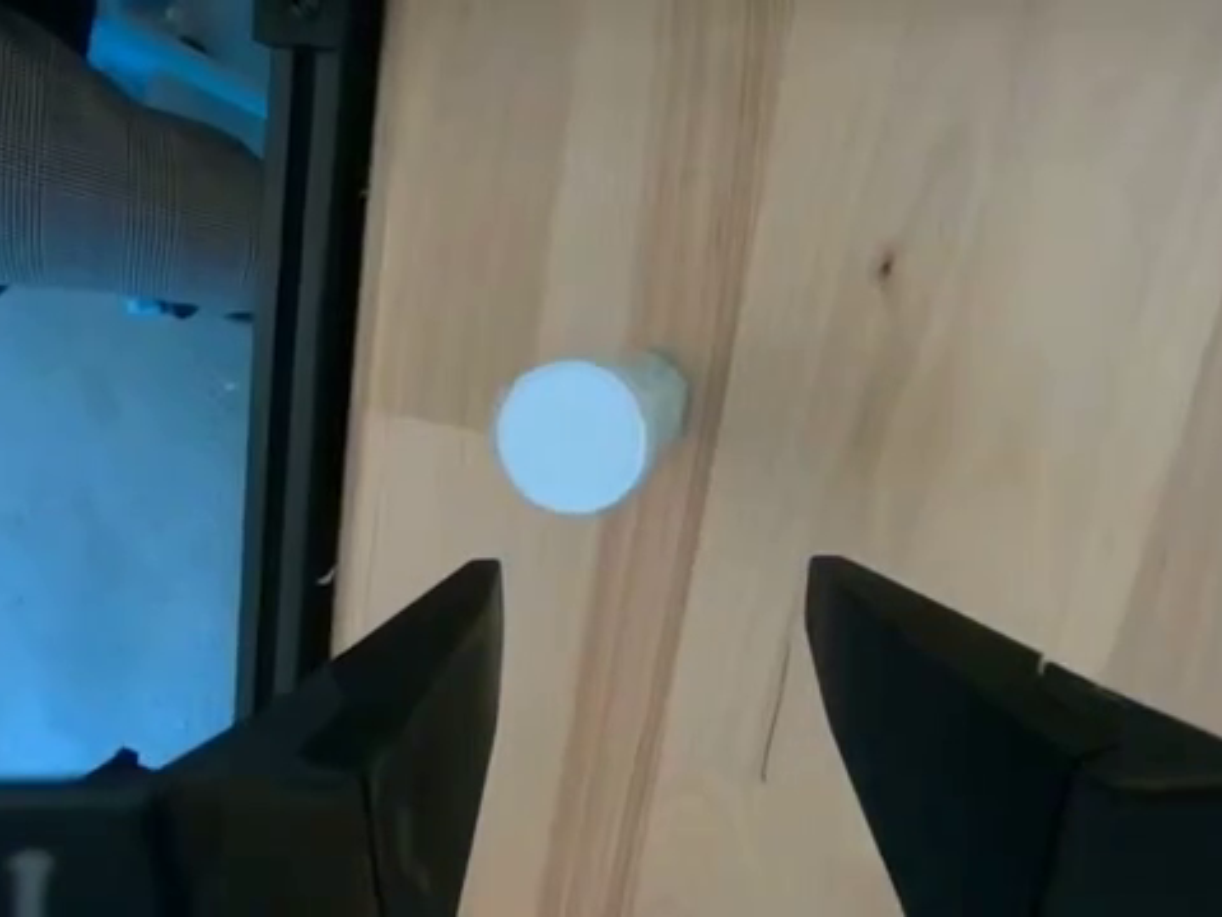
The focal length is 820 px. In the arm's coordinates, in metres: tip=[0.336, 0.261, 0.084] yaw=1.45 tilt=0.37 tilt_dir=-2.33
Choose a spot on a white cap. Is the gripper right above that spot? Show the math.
White cap: pixel (576, 431)
Spot straight below the gripper: (753, 474)
Error right in the image ≈ -0.022 m
Error up in the image ≈ 0.016 m
Image right, in the arm's axes = (cos(yaw), sin(yaw)) = (cos(1.45), sin(1.45)) = (0.121, 0.993)
Image up, in the arm's axes = (-sin(yaw), cos(yaw)) = (-0.993, 0.121)
Move = error right × image right + error up × image up = -0.022 × (0.121, 0.993) + 0.016 × (-0.993, 0.121) = (-0.019, -0.020) m
Goal = tip + move = (0.336, 0.261) + (-0.019, -0.020) = (0.317, 0.241) m
Length of the move = √((-0.019)² + (-0.020)²) = 0.028 m
Lined up (within 0.02 m)? 0.028 ≥ 0.02, so no
